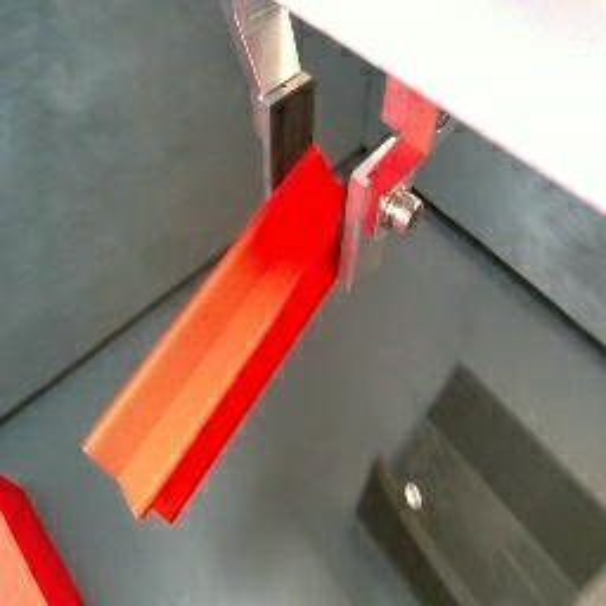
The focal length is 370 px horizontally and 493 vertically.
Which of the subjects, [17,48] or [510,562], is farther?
[17,48]

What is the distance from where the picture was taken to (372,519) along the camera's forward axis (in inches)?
9.09

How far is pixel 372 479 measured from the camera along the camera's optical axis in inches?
8.04

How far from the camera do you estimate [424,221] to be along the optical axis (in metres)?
0.383

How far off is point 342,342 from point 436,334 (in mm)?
83

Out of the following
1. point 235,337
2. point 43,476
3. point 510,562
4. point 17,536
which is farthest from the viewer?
point 43,476

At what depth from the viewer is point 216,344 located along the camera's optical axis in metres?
0.126

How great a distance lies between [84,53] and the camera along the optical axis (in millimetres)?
290

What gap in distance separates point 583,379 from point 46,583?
0.392 m

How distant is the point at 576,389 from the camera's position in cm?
29.6

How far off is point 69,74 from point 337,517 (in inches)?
12.64

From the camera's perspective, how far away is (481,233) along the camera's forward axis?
357 millimetres

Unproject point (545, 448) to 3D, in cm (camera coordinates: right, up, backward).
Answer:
(16.1, -6.9, -23.7)

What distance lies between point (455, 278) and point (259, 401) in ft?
0.667

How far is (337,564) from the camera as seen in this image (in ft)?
0.787

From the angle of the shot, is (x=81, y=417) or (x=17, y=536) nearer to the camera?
(x=17, y=536)

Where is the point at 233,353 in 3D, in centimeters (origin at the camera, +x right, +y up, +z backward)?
(-2.1, -1.2, -12.3)

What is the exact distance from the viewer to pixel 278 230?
13.5 centimetres

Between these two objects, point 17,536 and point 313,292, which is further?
point 17,536

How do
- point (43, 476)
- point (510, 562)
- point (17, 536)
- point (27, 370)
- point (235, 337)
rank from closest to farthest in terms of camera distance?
point (235, 337) < point (17, 536) < point (510, 562) < point (43, 476) < point (27, 370)

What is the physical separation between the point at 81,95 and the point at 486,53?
1.045 feet

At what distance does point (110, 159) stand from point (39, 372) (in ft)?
0.459

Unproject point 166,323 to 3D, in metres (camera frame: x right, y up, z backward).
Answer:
(-0.114, -0.012, -0.327)
